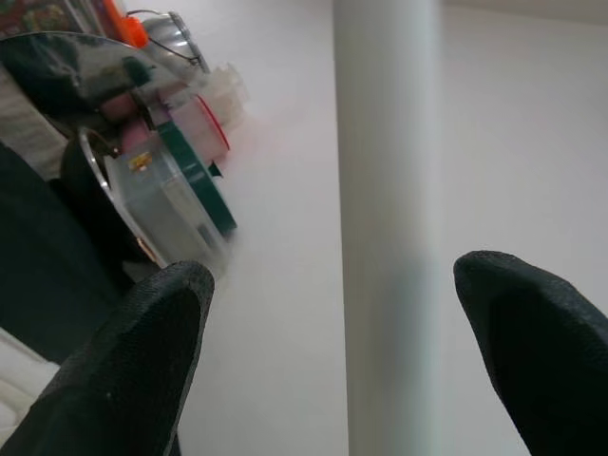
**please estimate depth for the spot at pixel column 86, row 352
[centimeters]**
It's 6.3 cm away.

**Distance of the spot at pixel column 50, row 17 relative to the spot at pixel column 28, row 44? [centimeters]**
Somewhere around 7.9 cm.

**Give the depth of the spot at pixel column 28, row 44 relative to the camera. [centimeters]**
The camera is 86.0 cm from the spot at pixel column 28, row 44.

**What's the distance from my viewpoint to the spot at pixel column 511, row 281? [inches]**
Approximately 3.1 in.

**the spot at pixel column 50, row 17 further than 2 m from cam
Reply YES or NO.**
NO

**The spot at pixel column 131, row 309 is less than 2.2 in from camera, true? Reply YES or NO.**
NO

